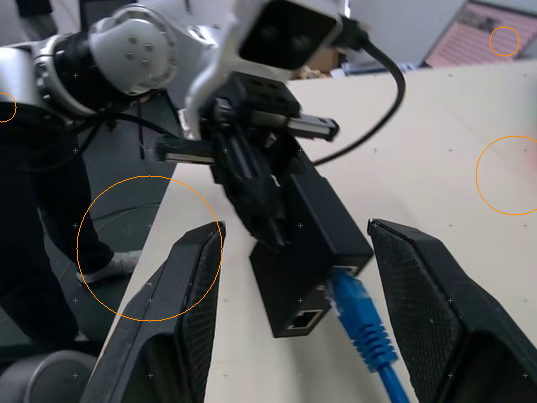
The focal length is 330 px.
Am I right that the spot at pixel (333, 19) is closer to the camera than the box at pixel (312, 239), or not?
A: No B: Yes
A

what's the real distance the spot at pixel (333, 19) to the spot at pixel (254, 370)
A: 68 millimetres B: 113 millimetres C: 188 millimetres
C

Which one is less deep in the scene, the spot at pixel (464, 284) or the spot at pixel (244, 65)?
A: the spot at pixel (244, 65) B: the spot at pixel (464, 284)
B

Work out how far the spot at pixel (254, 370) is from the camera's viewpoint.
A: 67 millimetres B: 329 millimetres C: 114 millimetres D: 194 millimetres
D

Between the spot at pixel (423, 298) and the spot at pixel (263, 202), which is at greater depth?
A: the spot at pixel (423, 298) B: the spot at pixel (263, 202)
B

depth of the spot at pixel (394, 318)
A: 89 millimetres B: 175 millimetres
A

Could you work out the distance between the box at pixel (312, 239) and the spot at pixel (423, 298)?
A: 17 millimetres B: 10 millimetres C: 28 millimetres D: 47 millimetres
D

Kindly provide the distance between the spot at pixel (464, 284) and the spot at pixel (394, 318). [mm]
29 millimetres

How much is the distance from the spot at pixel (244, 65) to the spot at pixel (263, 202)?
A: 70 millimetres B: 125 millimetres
A

